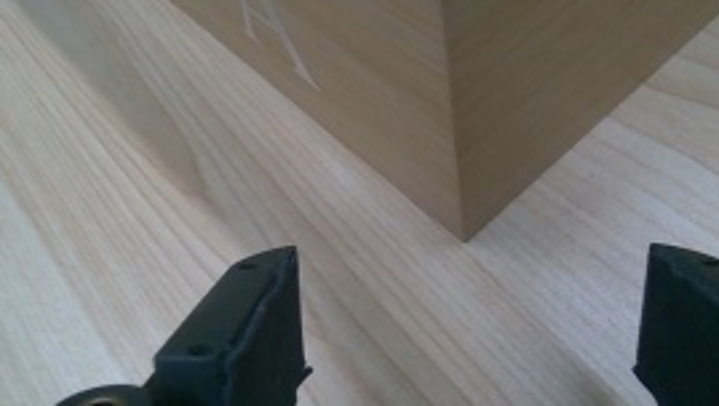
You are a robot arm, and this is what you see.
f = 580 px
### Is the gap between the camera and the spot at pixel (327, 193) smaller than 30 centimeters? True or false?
true

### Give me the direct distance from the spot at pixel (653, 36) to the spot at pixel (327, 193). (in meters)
~0.089 meters

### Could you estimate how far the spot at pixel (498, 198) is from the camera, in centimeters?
Close to 13.2 centimeters.

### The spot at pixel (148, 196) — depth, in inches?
Around 6.4 inches.

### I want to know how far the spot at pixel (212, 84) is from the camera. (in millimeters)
It's about 181 millimeters away.

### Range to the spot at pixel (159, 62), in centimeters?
Depth: 19.1 centimeters.

